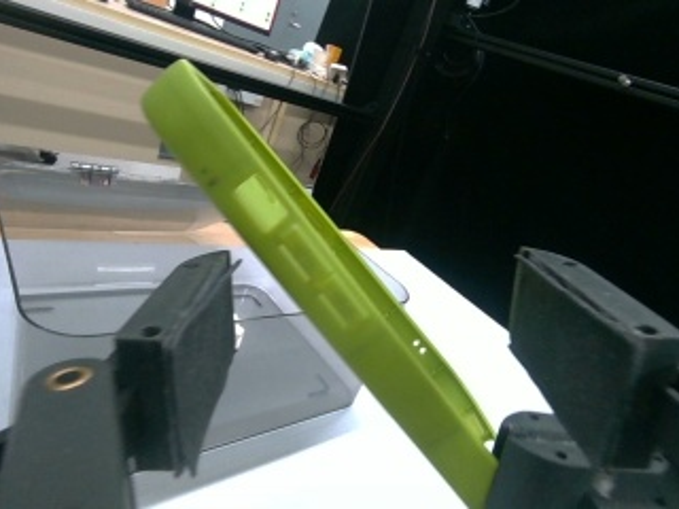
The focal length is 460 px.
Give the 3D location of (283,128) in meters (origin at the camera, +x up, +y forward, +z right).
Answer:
(0.455, 1.649, -0.204)

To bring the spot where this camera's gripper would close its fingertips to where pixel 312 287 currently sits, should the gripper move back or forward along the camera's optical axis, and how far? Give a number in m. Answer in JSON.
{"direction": "back", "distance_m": 0.017}

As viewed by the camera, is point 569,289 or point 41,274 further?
point 41,274

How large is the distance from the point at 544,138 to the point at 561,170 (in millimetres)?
104

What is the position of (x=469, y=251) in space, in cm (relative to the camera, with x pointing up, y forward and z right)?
(1.0, 146.7, 41.2)

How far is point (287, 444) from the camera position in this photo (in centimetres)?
28.8

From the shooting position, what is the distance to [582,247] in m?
1.21

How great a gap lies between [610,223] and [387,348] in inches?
49.05

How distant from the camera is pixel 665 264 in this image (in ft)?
3.51

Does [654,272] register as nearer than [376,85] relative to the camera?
Yes

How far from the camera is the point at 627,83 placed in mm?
1052

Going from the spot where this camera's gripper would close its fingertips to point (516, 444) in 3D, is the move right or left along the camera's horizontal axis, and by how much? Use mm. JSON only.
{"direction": "right", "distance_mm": 33}

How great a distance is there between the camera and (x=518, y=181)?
4.390 feet

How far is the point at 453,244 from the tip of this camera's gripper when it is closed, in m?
1.45

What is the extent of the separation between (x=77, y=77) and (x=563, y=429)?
56.86 inches

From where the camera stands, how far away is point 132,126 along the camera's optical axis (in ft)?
4.50

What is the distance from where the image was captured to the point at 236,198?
0.09m

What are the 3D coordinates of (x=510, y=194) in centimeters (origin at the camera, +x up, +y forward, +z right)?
(17.8, 136.2, 50.0)

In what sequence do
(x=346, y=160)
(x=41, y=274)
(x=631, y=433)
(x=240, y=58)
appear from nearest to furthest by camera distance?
(x=631, y=433), (x=41, y=274), (x=240, y=58), (x=346, y=160)

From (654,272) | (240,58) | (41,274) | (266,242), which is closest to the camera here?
(266,242)

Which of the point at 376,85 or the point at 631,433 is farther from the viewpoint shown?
the point at 376,85

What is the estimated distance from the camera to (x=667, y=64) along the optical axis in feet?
3.39

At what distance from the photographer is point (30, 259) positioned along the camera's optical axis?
1.029ft

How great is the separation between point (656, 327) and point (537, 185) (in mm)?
1338

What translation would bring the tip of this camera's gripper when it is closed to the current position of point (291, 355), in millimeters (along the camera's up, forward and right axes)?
(-50, 145, -34)

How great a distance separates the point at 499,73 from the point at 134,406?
1.52 m

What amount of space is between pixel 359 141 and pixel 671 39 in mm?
838
